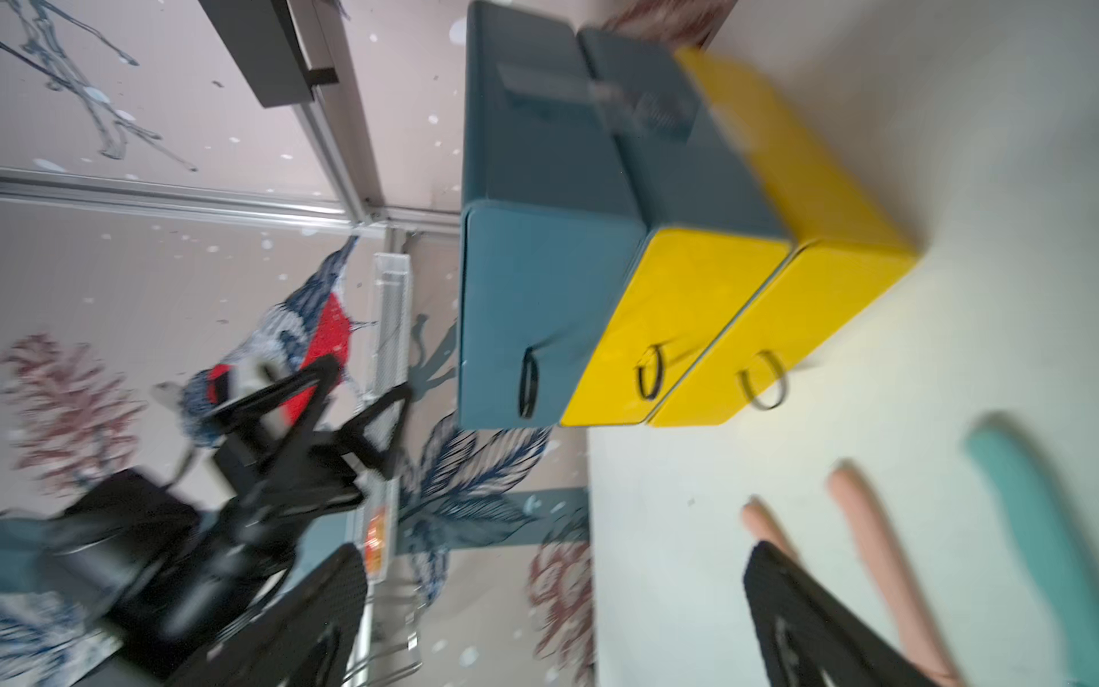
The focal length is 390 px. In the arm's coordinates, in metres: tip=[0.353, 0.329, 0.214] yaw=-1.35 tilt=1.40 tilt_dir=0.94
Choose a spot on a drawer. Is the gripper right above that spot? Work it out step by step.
Drawer: at (522, 314)
Spot straight below the gripper: (1078, 544)
Gap right in the image ≈ -0.064 m
Gap up in the image ≈ 0.090 m
Image right, in the arm's axes = (cos(yaw), sin(yaw)) = (cos(-1.35), sin(-1.35)) = (0.219, -0.976)
Image up, in the arm's axes = (-sin(yaw), cos(yaw)) = (0.976, 0.219)
Move = gap right · image right + gap up · image up = -0.064 · (0.219, -0.976) + 0.090 · (0.976, 0.219) = (0.074, 0.082) m
Goal = tip + move = (0.353, 0.329) + (0.074, 0.082) = (0.427, 0.411) m
Distance to move = √(0.074² + 0.082²) = 0.110 m
Lined up (within 0.02 m)? 0.110 ≥ 0.02, so no
